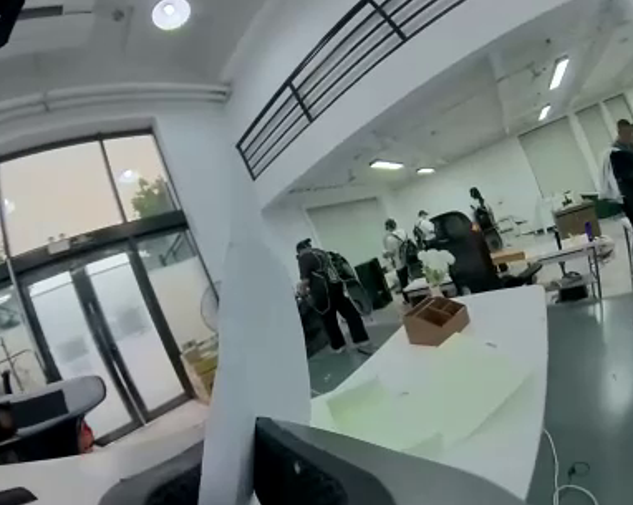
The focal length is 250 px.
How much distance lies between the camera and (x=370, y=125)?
9.246ft

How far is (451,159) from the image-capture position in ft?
19.74

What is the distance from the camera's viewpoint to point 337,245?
215.51 inches

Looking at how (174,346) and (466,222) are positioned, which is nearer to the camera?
(466,222)

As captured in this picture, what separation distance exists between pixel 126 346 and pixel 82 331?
0.62 metres

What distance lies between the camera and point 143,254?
3.04 metres

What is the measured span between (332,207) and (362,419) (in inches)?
210.72

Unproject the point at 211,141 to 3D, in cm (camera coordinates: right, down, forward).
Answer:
(-179.7, -207.9, 419.7)

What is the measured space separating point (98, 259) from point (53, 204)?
1.07 metres

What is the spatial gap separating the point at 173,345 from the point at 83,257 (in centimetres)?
175.6

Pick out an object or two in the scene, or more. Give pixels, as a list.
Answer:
- sheet (247, 376)

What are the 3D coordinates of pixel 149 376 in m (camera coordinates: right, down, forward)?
(-2.150, 1.605, 2.536)

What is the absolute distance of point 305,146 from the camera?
3.34 metres

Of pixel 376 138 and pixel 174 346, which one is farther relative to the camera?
pixel 376 138

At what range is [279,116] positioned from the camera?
3.69m

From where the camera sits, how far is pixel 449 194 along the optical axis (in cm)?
623.6

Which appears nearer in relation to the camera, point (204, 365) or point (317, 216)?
point (204, 365)

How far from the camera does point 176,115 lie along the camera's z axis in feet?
12.67
